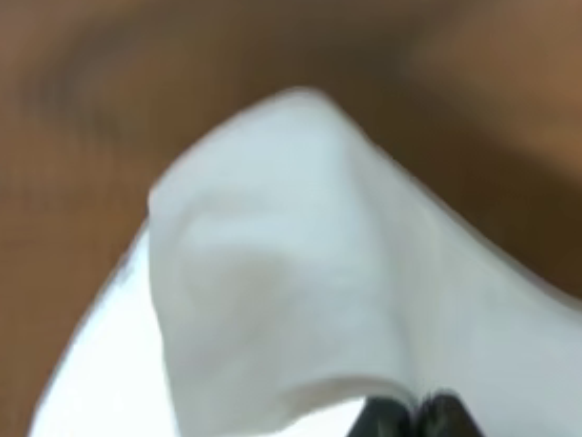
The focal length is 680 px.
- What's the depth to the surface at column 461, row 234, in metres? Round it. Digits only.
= 0.23
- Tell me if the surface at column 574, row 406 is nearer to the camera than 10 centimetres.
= nope
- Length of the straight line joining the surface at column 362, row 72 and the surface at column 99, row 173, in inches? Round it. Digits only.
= 4
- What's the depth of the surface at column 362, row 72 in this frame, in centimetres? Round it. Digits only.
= 24
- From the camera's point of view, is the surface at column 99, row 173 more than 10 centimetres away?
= yep
